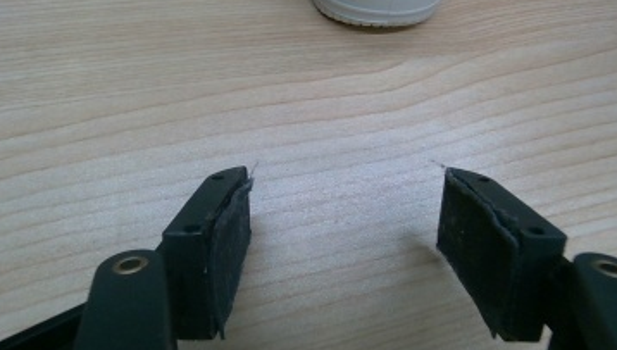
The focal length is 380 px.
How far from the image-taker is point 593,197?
0.122 meters

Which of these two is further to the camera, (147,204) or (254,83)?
(254,83)

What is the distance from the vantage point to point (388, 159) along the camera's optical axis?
12.4 centimetres

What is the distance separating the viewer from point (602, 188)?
0.124 meters

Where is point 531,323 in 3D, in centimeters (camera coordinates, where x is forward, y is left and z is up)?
(6.9, -4.2, -2.8)

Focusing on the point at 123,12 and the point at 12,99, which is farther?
the point at 123,12

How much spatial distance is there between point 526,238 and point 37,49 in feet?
0.548

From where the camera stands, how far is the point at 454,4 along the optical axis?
0.164 metres

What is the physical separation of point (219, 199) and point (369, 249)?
0.051 meters

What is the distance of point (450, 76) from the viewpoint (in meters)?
0.143

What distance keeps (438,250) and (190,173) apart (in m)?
0.079

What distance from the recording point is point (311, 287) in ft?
0.339

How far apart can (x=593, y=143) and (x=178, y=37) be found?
15.9cm

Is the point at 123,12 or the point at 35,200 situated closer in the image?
the point at 35,200

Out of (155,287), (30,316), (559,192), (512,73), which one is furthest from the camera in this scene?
(512,73)

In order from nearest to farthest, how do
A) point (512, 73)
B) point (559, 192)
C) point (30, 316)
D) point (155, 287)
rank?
point (155, 287) → point (30, 316) → point (559, 192) → point (512, 73)

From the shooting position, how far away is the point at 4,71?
0.434 ft

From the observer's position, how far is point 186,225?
2.64 inches

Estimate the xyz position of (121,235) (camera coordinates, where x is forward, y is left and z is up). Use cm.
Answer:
(10.7, 5.4, -1.7)

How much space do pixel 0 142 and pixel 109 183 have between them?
40 millimetres

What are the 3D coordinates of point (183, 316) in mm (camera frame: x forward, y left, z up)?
(69, 23, -26)

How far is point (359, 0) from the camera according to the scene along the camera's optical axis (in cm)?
13.8

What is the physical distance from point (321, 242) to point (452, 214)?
0.127 feet
